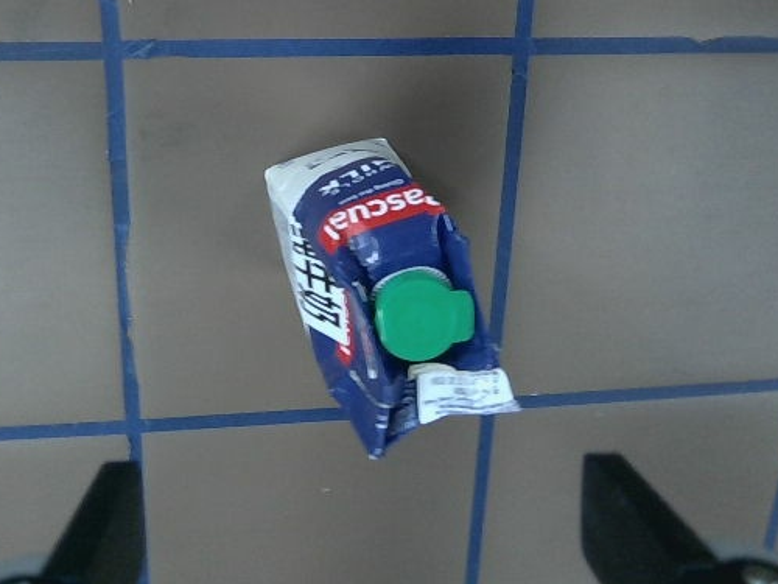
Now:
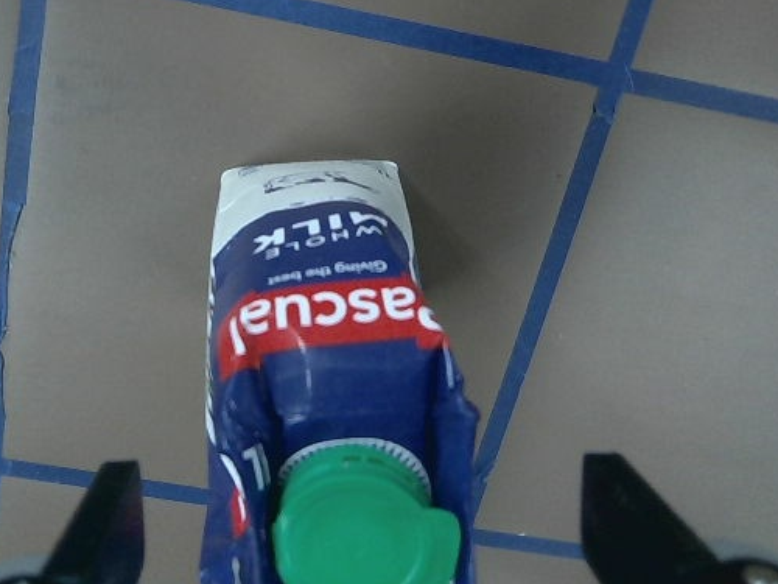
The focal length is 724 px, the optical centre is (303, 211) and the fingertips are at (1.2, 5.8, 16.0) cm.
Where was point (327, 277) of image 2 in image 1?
[372, 193]
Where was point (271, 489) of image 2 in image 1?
[369, 303]
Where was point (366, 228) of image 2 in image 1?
[385, 166]
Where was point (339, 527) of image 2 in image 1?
[409, 310]
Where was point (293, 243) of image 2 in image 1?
[345, 184]
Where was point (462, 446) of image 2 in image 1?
[464, 259]
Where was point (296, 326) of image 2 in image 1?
[362, 219]
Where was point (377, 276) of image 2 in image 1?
[399, 186]
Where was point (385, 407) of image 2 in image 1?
[419, 249]
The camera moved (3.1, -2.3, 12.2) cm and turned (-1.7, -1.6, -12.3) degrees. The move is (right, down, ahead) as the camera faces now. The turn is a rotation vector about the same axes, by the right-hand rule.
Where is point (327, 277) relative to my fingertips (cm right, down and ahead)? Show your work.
Same point in image 1: (372, 193)
Lens distortion: small
Corrected for the turn = (372, 193) rotated by (1.7, 1.6, 12.3) degrees = (397, 189)
Disparity in y = 189 − 277 = -88 px
Pixels from centre = 189 − 211 = -22 px
Depth = (focal length × move down − pixels from centre × move ahead) ÷ disparity = (724 × (-2.3) − (-22) × 12.2) ÷ (-88) = (-1665.2 − (-268.4)) ÷ (-88) = -1396.8 ÷ (-88) = 15.9 cm
Right of the camera = (x − centre x) × depth ÷ focal length = (327 − 303) × 15.9 ÷ 724 = 0.5 cm
Down from the camera = (y − centre y) × depth ÷ focal length = (277 − 211) × 15.9 ÷ 724 = 1.4 cm
Offset = (right, down, depth) − fingertips = (0.5, 1.4, 15.9) − (1.2, 5.8, 16.0) = (-0.7, -4.4, -0.1) cm
Would closing now pinch that exact spot? no
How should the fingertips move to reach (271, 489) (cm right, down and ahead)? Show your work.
Same point in image 1: (369, 303)
Lens distortion: small
Corrected for the turn = (369, 303) rotated by (1.7, 1.6, 12.3) degrees = (370, 296)
Disparity in y = 296 − 489 = -193 px
Pixels from centre = 296 − 211 = 85 px
Depth = (focal length × move down − pixels from centre × move ahead) ÷ disparity = (724 × (-2.3) − 85 × 12.2) ÷ (-193) = (-1665.2 − 1037) ÷ (-193) = -2702.2 ÷ (-193) = 14.0 cm
Right of the camera = (x − centre x) × depth ÷ focal length = (271 − 303) × 14.0 ÷ 724 = -0.6 cm
Down from the camera = (y − centre y) × depth ÷ focal length = (489 − 211) × 14.0 ÷ 724 = 5.4 cm
Offset = (right, down, depth) − fingertips = (-0.6, 5.4, 14.0) − (1.2, 5.8, 16.0) = (-1.8, -0.4, -2.0) cm
Would closing now pinch that exact spot? yes
